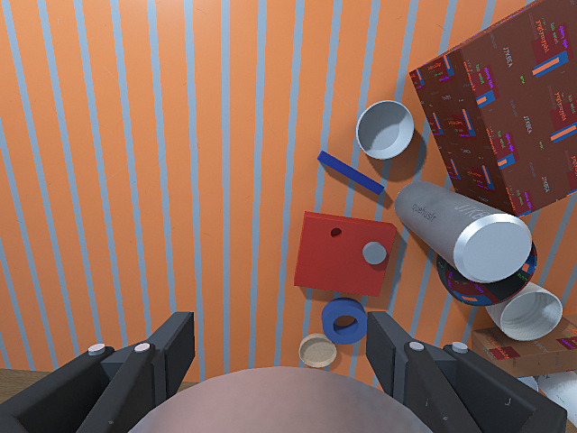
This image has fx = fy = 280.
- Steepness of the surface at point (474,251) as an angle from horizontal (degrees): 0
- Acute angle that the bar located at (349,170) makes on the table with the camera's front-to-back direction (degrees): 65
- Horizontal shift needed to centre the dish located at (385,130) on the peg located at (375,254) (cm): 13.2
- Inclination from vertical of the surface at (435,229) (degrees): 0
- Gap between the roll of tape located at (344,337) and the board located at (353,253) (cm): 1.8
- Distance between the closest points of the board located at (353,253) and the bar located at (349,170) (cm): 3.3
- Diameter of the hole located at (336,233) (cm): 1.3
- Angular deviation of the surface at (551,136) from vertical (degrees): 90
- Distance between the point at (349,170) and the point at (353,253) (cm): 9.4
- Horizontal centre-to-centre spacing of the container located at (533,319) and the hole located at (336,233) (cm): 24.4
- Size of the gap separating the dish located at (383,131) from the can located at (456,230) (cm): 4.0
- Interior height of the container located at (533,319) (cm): 3.1
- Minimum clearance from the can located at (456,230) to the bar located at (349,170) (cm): 2.1
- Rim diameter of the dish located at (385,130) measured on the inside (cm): 5.4
